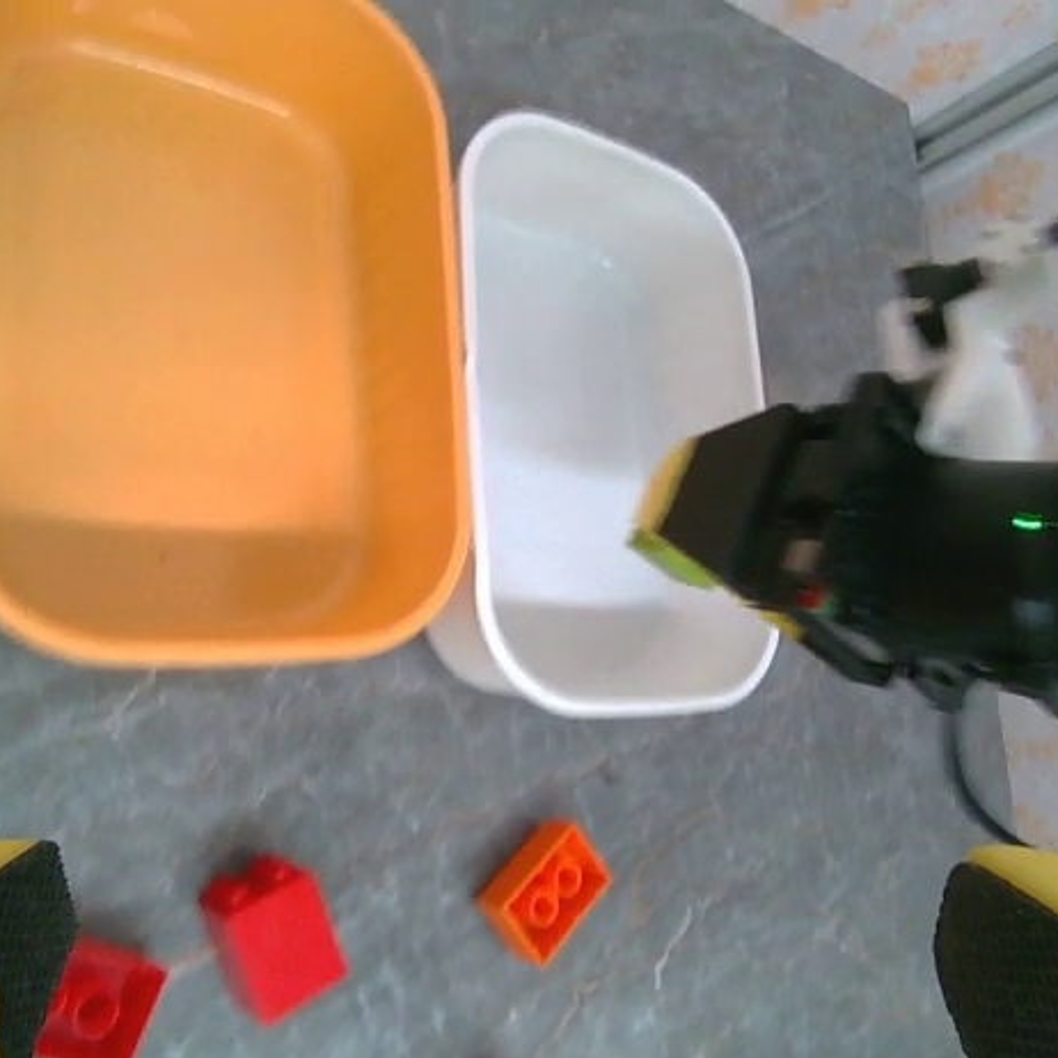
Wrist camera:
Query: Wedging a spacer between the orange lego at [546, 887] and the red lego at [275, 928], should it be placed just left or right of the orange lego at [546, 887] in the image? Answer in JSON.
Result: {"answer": "left"}
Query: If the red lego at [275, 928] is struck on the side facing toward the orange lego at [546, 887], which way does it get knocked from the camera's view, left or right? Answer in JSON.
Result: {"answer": "left"}
